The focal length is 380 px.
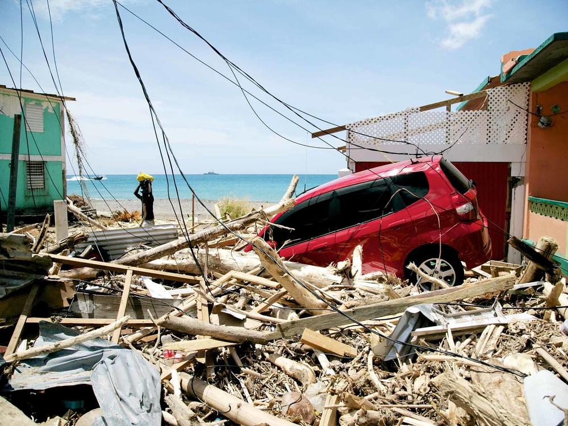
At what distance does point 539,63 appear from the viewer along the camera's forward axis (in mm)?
7477

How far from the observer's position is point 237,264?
700 cm

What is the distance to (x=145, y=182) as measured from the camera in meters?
11.1

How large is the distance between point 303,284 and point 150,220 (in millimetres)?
7739

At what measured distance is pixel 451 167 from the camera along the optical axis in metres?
6.64

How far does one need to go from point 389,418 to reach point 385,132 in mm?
8300

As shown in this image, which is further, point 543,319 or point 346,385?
point 543,319

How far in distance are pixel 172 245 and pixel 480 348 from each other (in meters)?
5.27

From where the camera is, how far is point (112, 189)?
244 feet

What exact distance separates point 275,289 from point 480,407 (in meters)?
3.42

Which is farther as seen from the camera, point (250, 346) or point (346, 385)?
point (250, 346)

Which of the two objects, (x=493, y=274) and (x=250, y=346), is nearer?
(x=250, y=346)

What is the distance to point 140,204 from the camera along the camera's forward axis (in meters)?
42.1

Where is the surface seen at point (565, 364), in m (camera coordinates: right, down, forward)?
(2.52, 1.36, 3.44)

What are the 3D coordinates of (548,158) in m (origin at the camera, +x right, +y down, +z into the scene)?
(5.91, -1.22, 8.55)

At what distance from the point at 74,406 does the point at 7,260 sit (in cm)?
237

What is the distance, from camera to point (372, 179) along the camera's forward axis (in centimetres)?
674

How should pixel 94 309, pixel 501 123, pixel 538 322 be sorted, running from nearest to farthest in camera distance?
pixel 538 322
pixel 94 309
pixel 501 123

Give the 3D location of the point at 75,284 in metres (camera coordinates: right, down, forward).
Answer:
(-3.40, 1.17, 6.27)

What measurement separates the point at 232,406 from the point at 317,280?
2.83 meters

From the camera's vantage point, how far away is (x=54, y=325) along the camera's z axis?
4.48m

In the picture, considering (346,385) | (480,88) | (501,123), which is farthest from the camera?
(480,88)

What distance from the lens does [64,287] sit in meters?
5.39
